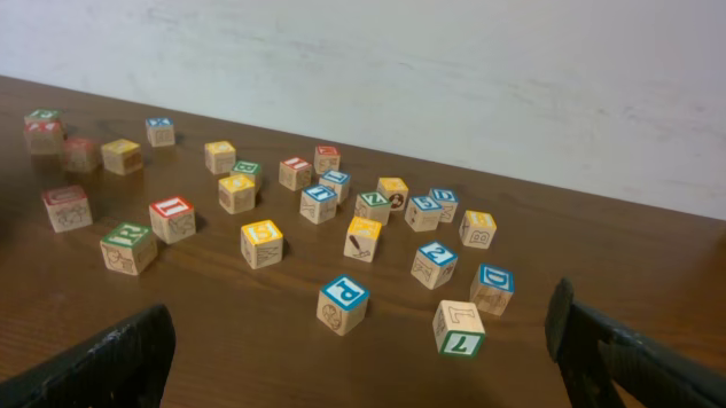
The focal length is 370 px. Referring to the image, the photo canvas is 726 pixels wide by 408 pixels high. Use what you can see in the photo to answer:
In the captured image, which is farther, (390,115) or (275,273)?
(390,115)

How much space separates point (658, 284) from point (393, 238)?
0.32m

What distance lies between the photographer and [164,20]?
1.848ft

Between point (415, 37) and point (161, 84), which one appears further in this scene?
point (161, 84)

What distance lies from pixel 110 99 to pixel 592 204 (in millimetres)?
820

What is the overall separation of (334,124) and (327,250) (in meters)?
0.29

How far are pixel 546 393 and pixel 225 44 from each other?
23.70 inches

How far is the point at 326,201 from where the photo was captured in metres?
0.41

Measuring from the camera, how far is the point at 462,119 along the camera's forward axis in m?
0.59

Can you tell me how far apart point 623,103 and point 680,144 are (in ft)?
0.39

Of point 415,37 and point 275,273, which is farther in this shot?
point 415,37

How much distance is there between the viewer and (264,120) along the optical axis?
625 millimetres

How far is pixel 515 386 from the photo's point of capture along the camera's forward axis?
288 mm

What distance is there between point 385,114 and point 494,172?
0.21m

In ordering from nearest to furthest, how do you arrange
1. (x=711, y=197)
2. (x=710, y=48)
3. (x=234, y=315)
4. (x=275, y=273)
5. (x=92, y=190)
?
(x=234, y=315)
(x=275, y=273)
(x=92, y=190)
(x=710, y=48)
(x=711, y=197)

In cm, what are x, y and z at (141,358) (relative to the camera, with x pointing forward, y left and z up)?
(7.8, 4.7, -3.3)

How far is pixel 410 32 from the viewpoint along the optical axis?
1.749 ft

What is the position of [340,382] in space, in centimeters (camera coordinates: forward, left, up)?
(26.6, 1.6, -12.8)

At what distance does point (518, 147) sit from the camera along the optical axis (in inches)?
23.58

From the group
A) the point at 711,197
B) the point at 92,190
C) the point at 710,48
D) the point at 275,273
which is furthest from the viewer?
the point at 711,197

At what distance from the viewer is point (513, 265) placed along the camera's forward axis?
420mm

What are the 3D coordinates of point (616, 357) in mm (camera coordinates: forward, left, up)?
(74, -50, -30)

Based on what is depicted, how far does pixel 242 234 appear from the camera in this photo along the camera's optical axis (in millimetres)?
343
